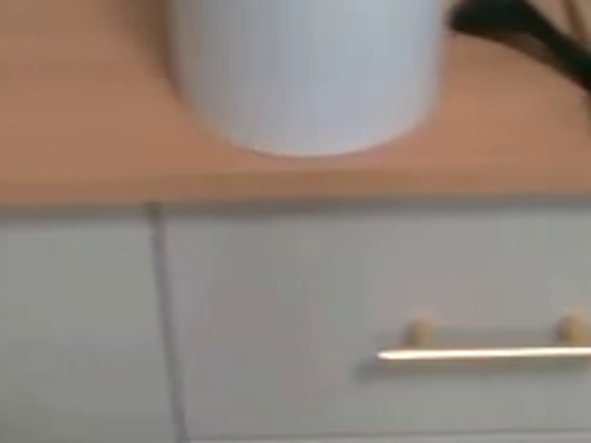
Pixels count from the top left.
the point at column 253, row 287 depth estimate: 21.3 in.
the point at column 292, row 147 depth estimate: 18.9 in.
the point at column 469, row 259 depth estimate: 21.0 in.
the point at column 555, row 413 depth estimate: 24.6 in.
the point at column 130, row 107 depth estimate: 20.5 in.
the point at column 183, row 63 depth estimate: 19.5 in.
